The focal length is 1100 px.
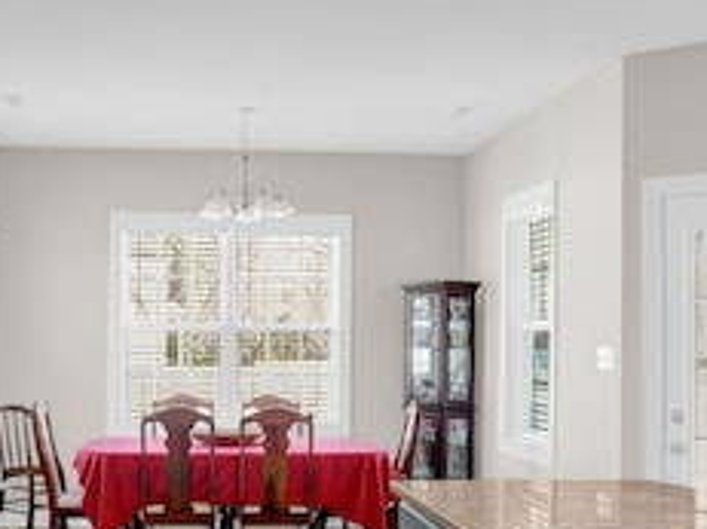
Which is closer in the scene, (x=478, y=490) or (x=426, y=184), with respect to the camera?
(x=478, y=490)

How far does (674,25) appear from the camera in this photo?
203 inches

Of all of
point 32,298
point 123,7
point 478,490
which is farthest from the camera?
point 32,298

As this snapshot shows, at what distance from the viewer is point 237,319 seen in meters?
7.86

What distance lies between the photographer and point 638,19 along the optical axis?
504 centimetres

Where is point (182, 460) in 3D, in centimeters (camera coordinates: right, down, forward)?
(-92, 105, 572)

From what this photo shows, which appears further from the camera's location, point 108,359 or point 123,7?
point 108,359

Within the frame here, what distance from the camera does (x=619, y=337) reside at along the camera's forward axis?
557cm

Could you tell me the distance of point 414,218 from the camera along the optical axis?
821 centimetres

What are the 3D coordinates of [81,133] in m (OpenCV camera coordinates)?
(-1.81, -0.86, 7.20)

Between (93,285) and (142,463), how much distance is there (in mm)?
2234

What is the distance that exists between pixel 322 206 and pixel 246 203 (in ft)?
5.02

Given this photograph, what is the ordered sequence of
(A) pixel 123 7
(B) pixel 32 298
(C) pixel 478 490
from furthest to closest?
(B) pixel 32 298 → (A) pixel 123 7 → (C) pixel 478 490

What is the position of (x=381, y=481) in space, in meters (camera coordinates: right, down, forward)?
(0.14, 1.19, 5.93)

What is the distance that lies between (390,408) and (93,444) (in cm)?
256

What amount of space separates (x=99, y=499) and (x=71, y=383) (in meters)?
2.00

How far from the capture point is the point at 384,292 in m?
8.09

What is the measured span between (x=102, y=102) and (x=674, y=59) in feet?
10.1

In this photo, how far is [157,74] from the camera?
5741 millimetres

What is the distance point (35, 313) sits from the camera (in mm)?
7520

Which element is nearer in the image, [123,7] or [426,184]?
[123,7]

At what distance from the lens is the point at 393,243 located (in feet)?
26.7

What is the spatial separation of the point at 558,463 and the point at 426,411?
1.44 meters
